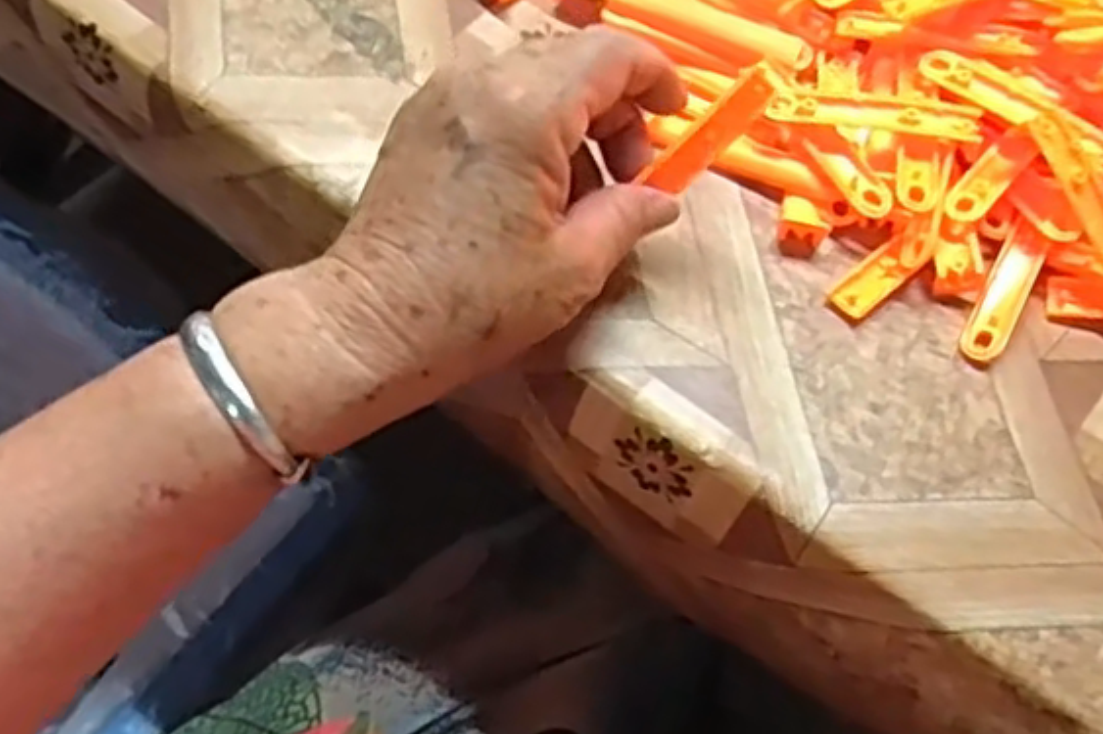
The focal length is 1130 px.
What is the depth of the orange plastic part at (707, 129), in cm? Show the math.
Endpoints: (653, 189), (772, 72)
Actual size: about 5.4 cm
Size in the image = sqrt((772 - 653)^2 + (189 - 72)^2) = 167 px
Distance = focal length * actual size / size in the image = 1130 * 5.4 / 167 = 36.5 cm
